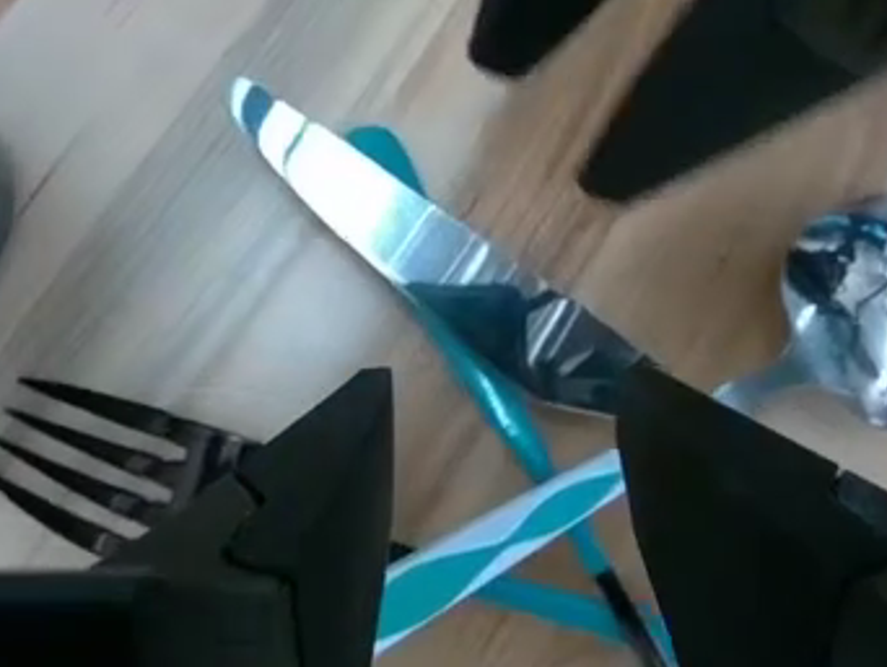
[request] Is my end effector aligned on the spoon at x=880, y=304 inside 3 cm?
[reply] No
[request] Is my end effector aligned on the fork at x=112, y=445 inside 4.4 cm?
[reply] No
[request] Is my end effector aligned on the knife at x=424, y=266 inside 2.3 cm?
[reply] Yes
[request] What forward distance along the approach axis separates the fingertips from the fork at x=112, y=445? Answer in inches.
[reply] 1.7 in
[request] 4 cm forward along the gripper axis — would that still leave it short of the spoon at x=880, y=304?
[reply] Yes
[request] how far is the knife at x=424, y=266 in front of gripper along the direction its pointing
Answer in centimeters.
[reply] 5.5 cm
